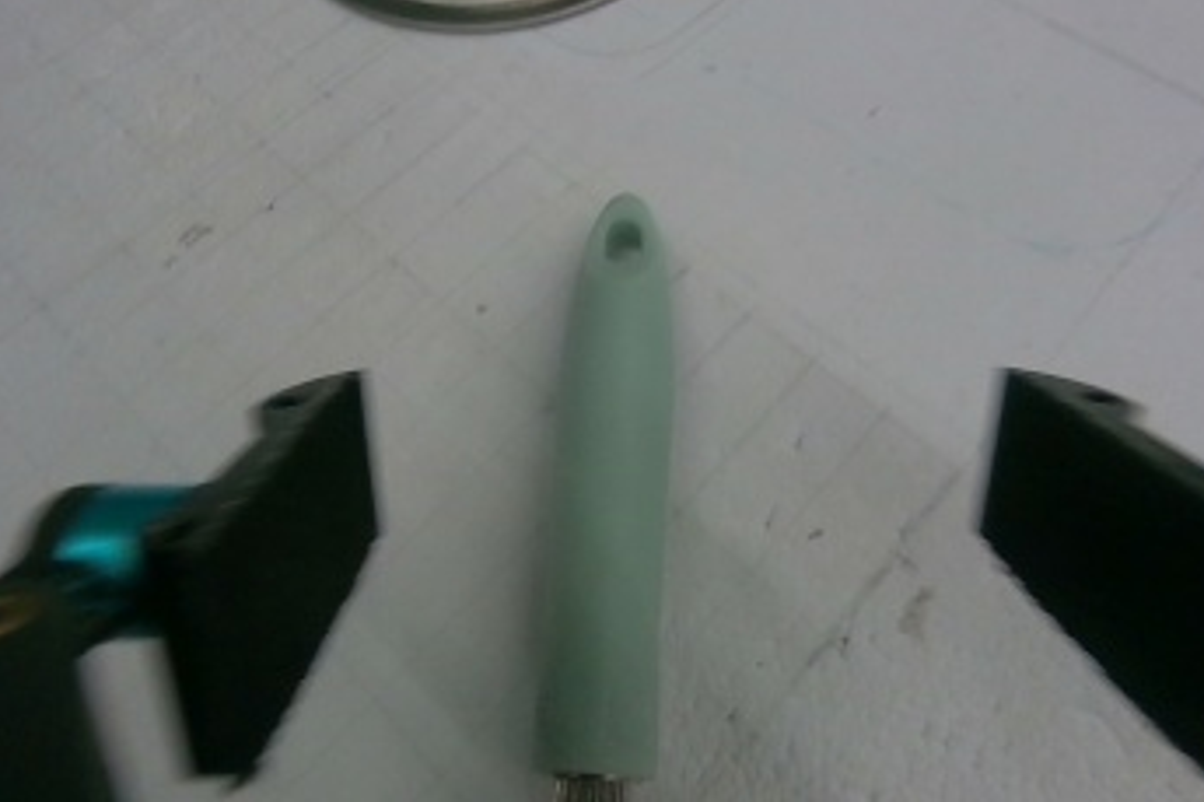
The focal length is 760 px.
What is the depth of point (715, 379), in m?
0.178
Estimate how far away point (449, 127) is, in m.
0.210
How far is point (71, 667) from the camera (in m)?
0.055
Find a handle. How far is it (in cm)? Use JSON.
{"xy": [610, 488], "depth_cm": 15.8}
